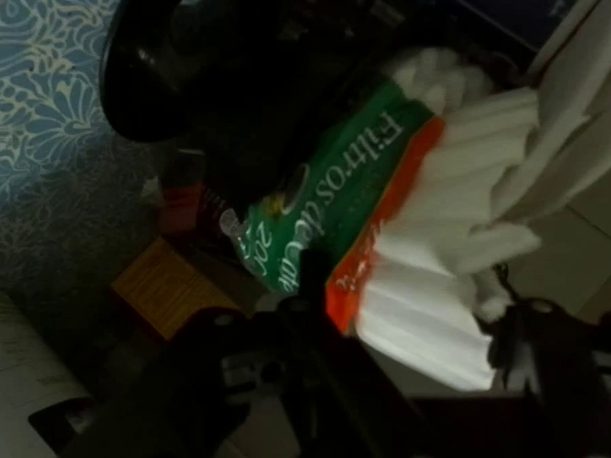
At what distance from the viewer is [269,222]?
0.173m

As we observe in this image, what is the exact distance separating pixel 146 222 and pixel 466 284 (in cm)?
23.7

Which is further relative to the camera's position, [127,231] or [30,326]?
[127,231]

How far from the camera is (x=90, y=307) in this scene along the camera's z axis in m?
0.348

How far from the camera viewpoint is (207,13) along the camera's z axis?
21.6 centimetres

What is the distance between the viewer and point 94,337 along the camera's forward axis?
1.290 feet

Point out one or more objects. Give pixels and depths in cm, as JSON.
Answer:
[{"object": "cupcake liners", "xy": [423, 280], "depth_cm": 14.6}, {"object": "small wooden-looking box", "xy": [172, 287], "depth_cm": 34.3}]

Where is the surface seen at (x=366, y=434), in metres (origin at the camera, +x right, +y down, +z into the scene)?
(0.009, 0.031, 0.075)

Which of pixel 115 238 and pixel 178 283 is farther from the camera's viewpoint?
pixel 178 283

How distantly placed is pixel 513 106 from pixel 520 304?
67mm

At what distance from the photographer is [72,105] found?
0.662ft

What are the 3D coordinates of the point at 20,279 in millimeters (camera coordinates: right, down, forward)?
(-148, 26, 256)

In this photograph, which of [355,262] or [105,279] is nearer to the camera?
[355,262]

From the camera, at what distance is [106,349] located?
0.413m

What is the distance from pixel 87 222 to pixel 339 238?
0.172 metres

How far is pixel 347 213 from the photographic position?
15.3cm

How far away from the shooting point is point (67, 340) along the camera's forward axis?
0.356m

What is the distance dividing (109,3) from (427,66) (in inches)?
4.63
